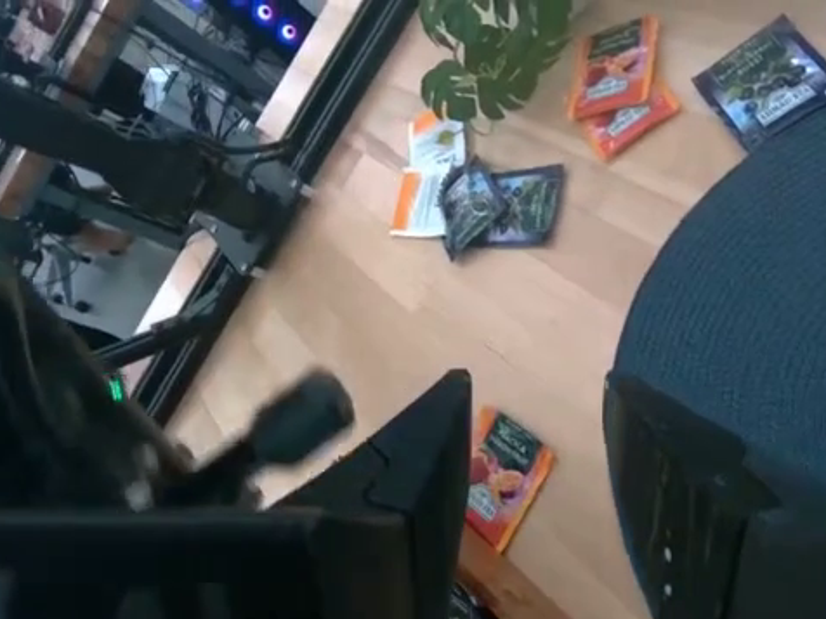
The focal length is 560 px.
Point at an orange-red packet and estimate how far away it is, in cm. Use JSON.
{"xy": [613, 80], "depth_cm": 41.4}
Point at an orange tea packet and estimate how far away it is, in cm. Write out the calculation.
Position in the image: (620, 127)
Endpoints: (592, 143), (670, 91)
Span in pixels = sqrt((670 - 592)^2 + (143 - 91)^2) = 94 px
Real span ≈ 6.3 cm
Depth = focal length * real span / span in pixels = 560 * 6.3 / 94 = 37.5 cm
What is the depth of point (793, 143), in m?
0.334
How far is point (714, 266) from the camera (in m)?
0.342
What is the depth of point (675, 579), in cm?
7.6
